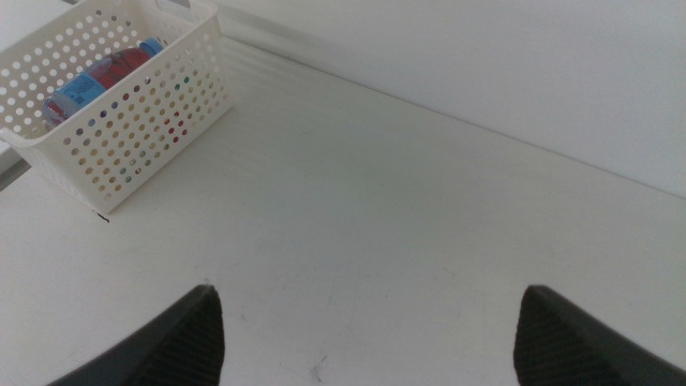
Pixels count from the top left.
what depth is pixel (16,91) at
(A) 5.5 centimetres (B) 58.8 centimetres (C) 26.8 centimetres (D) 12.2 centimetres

(B)

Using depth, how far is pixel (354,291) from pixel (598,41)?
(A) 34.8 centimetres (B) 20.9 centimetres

(A)

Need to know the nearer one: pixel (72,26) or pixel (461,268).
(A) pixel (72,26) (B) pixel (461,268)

(B)

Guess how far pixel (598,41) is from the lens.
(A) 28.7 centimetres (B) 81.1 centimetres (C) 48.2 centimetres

(C)

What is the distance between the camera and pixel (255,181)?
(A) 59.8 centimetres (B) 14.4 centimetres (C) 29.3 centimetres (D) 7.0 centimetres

(A)

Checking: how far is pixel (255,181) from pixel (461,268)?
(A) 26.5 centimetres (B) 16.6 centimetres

(A)

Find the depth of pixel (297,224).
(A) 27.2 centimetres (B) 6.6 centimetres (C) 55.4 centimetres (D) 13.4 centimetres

(C)

